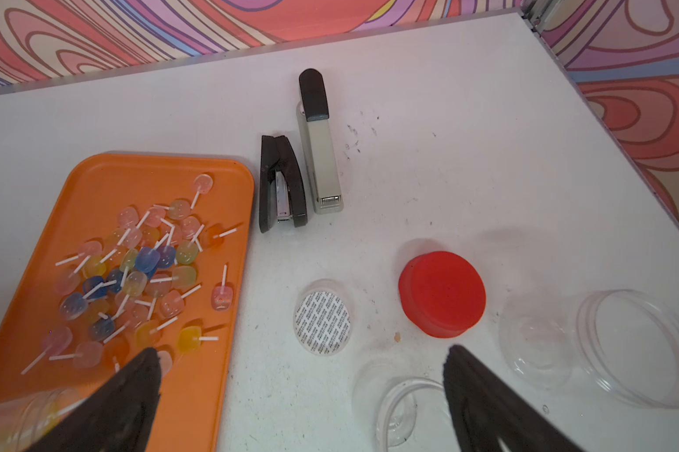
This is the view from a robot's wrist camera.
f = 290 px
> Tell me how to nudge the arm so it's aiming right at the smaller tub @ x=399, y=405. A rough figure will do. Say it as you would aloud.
right by seventy-nine millimetres, then down by one hundred seventy-five millimetres
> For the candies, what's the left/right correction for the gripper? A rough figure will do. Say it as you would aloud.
left by one hundred sixty-six millimetres
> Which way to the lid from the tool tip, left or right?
right
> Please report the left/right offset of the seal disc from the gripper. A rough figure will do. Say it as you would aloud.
right by fifteen millimetres
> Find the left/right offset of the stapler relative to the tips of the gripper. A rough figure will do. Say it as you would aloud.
left by twenty-seven millimetres
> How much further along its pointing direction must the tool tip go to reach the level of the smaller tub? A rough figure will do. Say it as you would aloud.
eighty-eight millimetres
